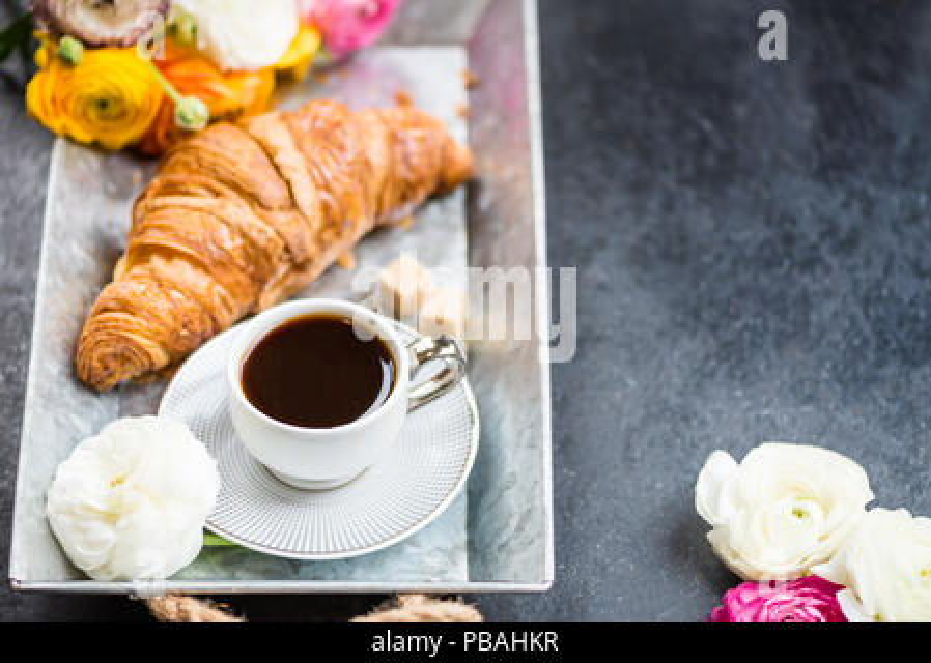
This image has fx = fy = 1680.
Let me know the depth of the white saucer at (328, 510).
606 millimetres
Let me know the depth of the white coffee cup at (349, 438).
579 millimetres
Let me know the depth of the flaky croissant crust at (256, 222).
653 millimetres
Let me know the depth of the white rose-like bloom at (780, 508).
604 millimetres
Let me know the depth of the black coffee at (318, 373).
595 millimetres
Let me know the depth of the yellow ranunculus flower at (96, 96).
669 millimetres
